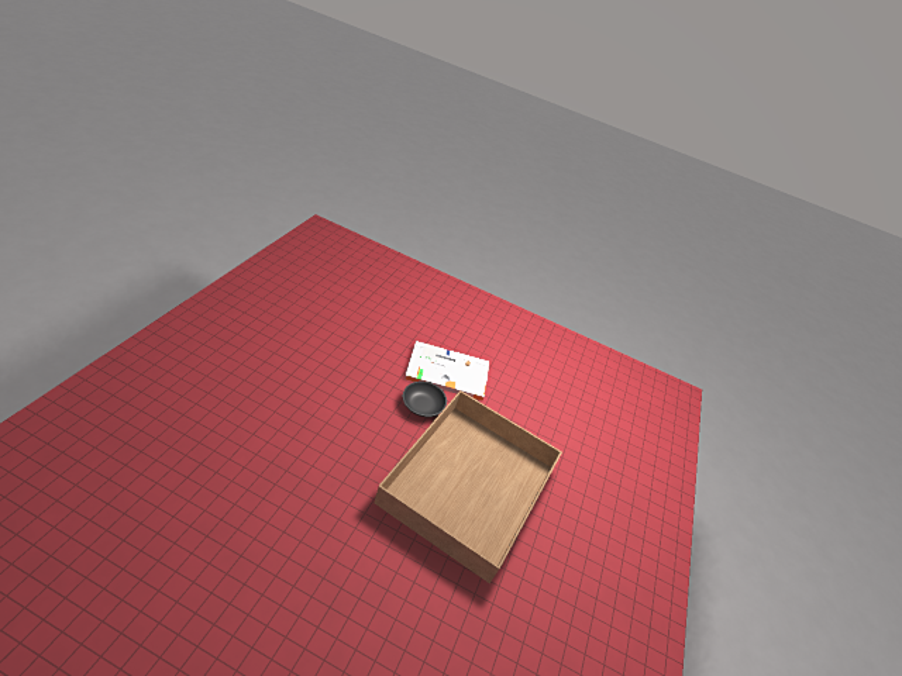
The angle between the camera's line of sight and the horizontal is 41°.
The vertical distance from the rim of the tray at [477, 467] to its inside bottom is 50mm.
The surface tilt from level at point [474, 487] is 0°.
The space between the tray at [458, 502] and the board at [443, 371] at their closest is 39mm.
